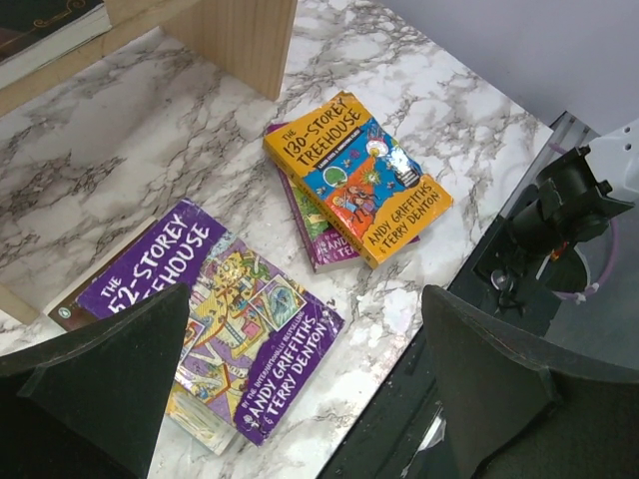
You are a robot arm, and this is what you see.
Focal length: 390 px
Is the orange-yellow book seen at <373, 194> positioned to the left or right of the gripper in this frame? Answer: right
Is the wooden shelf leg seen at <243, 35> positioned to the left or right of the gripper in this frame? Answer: left
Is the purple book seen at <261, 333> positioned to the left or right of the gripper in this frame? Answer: left
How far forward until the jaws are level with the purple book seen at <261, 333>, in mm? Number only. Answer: 81
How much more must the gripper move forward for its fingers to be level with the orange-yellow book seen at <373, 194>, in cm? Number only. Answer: 25.0
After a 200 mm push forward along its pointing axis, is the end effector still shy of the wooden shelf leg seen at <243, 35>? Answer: yes
